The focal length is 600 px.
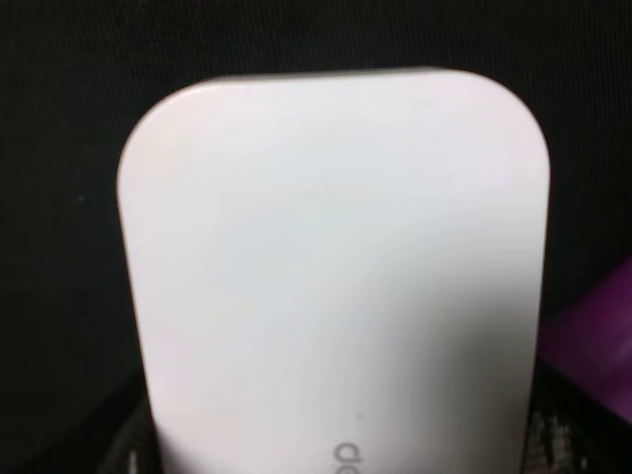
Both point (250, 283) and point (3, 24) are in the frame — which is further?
point (3, 24)

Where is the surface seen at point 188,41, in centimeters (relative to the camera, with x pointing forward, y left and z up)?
(20.3, 4.4, 6.6)

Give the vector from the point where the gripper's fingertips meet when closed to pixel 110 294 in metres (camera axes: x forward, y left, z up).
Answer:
(0.106, 0.080, 0.009)

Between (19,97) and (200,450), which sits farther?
(19,97)

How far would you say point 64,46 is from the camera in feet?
0.66

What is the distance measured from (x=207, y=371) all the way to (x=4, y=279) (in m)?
0.16

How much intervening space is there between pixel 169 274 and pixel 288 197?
22mm

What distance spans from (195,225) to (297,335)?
0.076 feet

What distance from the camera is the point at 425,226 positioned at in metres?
0.09

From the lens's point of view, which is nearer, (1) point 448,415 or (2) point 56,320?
(1) point 448,415

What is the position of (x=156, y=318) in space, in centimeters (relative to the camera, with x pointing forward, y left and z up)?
(9.2, 2.5, -1.2)

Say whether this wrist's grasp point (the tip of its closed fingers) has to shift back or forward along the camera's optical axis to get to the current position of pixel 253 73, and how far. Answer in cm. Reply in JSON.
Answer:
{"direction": "forward", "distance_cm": 8.8}

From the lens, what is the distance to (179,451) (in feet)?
0.33

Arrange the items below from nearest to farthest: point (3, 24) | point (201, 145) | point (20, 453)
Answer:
point (201, 145) → point (3, 24) → point (20, 453)

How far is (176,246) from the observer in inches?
3.47

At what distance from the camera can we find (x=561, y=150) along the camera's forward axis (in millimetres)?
228

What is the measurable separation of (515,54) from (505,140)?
149 millimetres

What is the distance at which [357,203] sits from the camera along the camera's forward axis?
86 millimetres

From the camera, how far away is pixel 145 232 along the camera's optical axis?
8.7 cm

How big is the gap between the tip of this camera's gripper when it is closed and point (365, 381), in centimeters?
2.5

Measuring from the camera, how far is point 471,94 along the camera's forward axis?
81 millimetres

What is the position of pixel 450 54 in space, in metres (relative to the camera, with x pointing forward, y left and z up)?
(0.213, -0.047, 0.065)

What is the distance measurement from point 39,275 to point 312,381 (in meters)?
0.16

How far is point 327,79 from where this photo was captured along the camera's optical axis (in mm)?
80

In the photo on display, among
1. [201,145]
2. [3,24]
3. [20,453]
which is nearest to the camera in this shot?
[201,145]

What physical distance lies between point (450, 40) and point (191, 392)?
163mm

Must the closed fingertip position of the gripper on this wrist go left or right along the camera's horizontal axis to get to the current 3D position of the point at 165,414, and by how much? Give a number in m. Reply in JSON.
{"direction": "left", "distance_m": 0.027}
